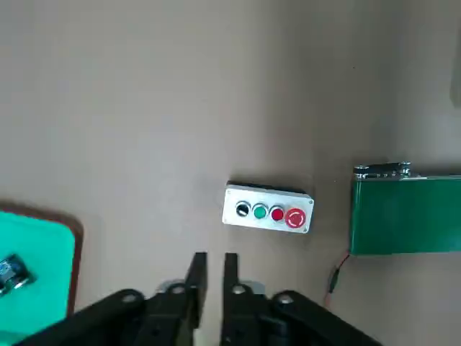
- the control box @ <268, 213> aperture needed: 3.0 inches
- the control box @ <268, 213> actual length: 6.8 inches
